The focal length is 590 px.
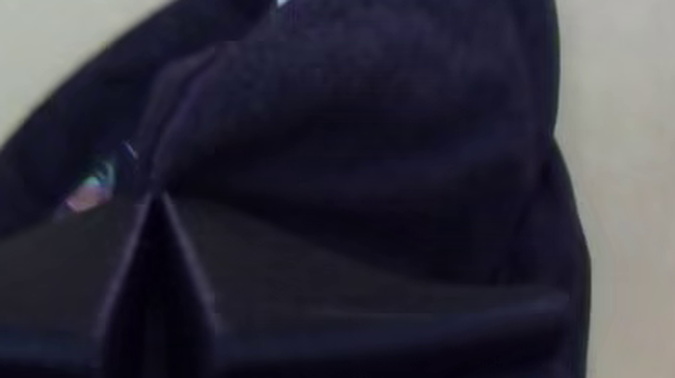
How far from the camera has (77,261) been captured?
2.43 inches

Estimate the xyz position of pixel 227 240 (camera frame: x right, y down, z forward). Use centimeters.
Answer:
(-1.4, 0.7, 7.5)

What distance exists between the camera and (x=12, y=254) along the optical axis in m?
0.060

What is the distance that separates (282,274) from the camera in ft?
0.207

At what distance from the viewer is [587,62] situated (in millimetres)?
258

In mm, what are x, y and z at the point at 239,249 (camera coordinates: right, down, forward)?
(-12, 8, 72)

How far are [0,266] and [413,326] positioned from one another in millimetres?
42

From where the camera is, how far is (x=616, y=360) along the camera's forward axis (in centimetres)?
25.4

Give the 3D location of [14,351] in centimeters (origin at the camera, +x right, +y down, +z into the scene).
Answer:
(-2.1, 1.3, 3.6)

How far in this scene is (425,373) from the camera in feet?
0.153

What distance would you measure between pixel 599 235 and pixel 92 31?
242 mm

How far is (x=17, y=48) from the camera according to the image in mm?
210

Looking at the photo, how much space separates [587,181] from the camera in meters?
0.254

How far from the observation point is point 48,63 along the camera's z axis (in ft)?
0.696

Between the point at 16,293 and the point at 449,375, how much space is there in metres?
0.039
